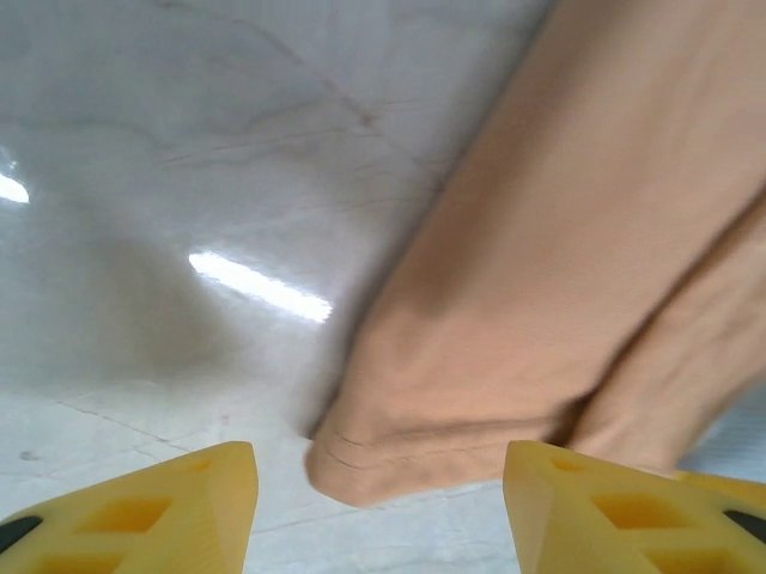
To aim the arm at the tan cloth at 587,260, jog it 53 mm right and 26 mm up.
